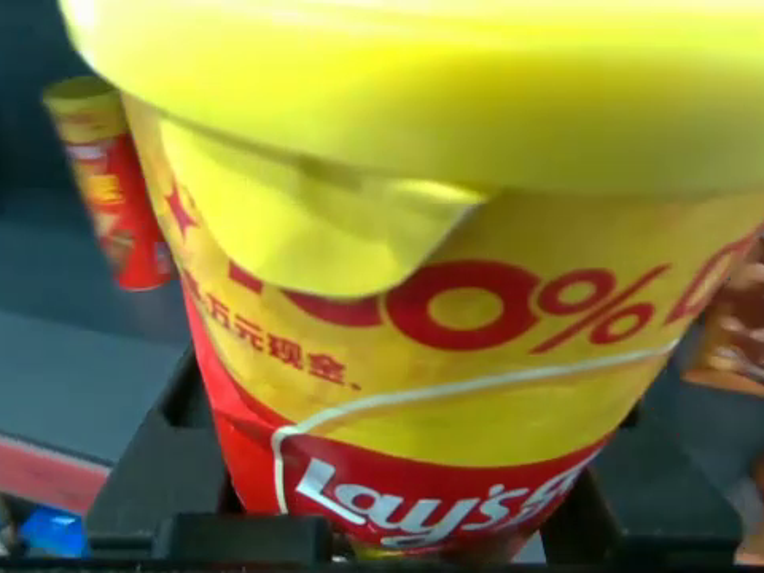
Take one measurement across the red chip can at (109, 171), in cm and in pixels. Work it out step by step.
True size ≈ 19.9 cm
Endpoints: (73, 78), (155, 287)
Size in pixels = sqrt((155 - 73)^2 + (287 - 78)^2) = 225 px
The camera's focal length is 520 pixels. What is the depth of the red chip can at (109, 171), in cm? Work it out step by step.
Depth = focal length * true size / size in pixels = 520 * 19.9 / 225 = 46.0 cm
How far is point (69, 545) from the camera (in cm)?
61.4
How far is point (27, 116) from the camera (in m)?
0.558
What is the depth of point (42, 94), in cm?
53.2
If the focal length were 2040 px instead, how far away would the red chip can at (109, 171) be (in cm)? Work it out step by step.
Depth = focal length * true size / size in pixels = 2040 * 19.9 / 225 = 180.4 cm
